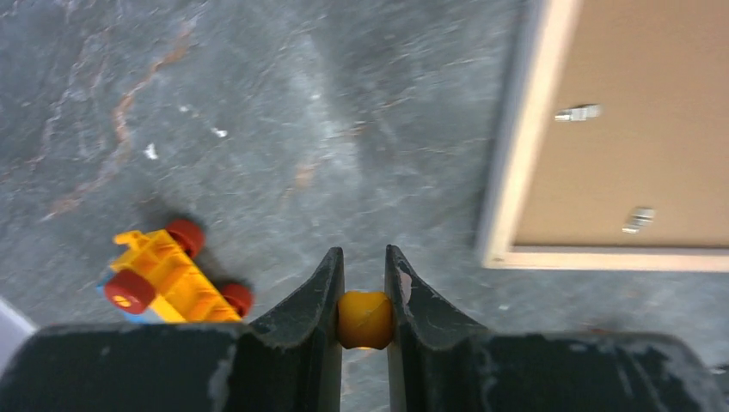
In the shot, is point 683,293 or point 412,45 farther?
point 683,293

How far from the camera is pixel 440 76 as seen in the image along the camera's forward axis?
215mm

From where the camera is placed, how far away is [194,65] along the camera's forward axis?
0.207 metres

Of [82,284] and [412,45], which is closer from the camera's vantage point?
[412,45]

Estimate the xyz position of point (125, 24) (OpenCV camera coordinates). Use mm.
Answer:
(-130, -97, 196)

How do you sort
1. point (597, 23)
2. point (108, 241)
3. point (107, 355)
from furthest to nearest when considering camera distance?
point (108, 241) > point (597, 23) > point (107, 355)

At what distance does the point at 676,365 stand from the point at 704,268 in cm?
32.9

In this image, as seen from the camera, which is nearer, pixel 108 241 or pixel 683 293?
pixel 108 241

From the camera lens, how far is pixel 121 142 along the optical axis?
0.228 m

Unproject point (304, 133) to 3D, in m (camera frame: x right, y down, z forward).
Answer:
(-0.041, -0.046, 0.230)

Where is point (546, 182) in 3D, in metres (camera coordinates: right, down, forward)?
(0.115, -0.016, 0.242)

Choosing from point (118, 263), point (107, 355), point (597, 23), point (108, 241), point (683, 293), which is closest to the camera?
point (107, 355)

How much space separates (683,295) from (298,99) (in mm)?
351

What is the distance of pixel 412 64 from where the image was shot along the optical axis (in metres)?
0.211

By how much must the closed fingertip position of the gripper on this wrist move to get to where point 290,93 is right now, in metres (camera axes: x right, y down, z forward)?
(-0.044, -0.085, 0.068)

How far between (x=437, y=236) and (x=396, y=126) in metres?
0.089

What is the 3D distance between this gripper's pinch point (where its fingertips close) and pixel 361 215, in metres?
0.113

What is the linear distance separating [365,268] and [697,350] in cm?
33.2

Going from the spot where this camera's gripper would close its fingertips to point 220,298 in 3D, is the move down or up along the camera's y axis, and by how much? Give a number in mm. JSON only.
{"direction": "down", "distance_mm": 48}

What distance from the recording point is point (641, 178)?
0.241m

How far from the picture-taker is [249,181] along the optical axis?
24.5 cm

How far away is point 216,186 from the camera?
24.6 centimetres

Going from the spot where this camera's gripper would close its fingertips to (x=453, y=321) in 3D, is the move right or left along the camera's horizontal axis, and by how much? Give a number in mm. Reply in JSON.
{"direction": "right", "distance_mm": 19}

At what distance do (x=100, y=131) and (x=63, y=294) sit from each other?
15.3 cm

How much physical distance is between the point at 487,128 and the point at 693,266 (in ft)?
0.637

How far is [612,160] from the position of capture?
235 millimetres

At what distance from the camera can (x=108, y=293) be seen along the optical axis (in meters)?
0.213
